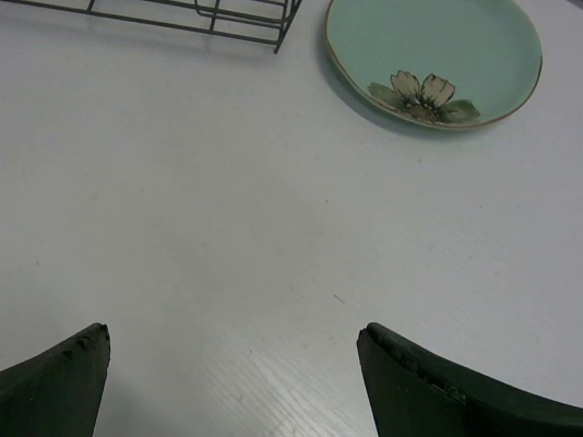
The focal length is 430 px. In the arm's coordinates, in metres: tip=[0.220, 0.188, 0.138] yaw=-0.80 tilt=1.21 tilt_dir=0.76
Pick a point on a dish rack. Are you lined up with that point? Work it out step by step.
Dish rack: pixel (253, 21)
Spot straight below the gripper: (226, 381)
Error right in the image ≈ 0.024 m
Error up in the image ≈ 0.326 m
Image right, in the arm's axes = (cos(yaw), sin(yaw)) = (cos(-0.80), sin(-0.80)) = (0.697, -0.717)
Image up, in the arm's axes = (-sin(yaw), cos(yaw)) = (0.717, 0.697)
Move = error right × image right + error up × image up = 0.024 × (0.697, -0.717) + 0.326 × (0.717, 0.697) = (0.250, 0.210) m
Target = tip + move = (0.220, 0.188) + (0.250, 0.210) = (0.470, 0.398) m
Length of the move = √(0.250² + 0.210²) = 0.326 m
Lined up (within 0.02 m)? 0.326 ≥ 0.02, so no
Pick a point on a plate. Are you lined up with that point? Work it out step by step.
Plate: pixel (445, 65)
Spot straight below the gripper: (226, 381)
Error right in the image ≈ 0.202 m
Error up in the image ≈ 0.281 m
Image right, in the arm's axes = (cos(yaw), sin(yaw)) = (cos(-0.80), sin(-0.80)) = (0.697, -0.717)
Image up, in the arm's axes = (-sin(yaw), cos(yaw)) = (0.717, 0.697)
Move = error right × image right + error up × image up = 0.202 × (0.697, -0.717) + 0.281 × (0.717, 0.697) = (0.342, 0.051) m
Target = tip + move = (0.220, 0.188) + (0.342, 0.051) = (0.562, 0.239) m
Length of the move = √(0.342² + 0.051²) = 0.346 m
Lined up (within 0.02 m)? 0.346 ≥ 0.02, so no
